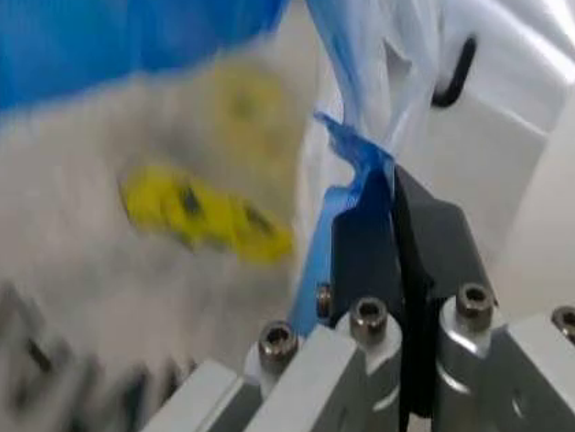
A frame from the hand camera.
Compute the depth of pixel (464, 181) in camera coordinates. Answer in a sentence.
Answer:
From the lens, pixel (464, 181) is about 21.1 centimeters away.
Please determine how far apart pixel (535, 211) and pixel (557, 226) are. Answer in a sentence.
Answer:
A straight line from pixel (535, 211) to pixel (557, 226) would be 1.4 centimeters long.
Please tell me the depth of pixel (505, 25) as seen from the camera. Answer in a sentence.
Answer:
The camera is separated from pixel (505, 25) by 19.4 centimeters.
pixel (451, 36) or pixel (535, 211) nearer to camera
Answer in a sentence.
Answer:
Of pixel (451, 36) and pixel (535, 211), the one in front from the camera's view is pixel (451, 36).
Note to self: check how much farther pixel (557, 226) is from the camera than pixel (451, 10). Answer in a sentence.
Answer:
Seen from the camera, pixel (557, 226) lies further off than pixel (451, 10) by about 4.7 centimeters.
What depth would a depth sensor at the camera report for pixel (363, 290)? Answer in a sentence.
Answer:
Relative to the camera, pixel (363, 290) sits at a depth of 9.4 centimeters.
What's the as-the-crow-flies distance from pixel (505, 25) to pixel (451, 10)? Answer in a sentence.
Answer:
The Euclidean distance from pixel (505, 25) to pixel (451, 10) measures 2.6 centimeters.
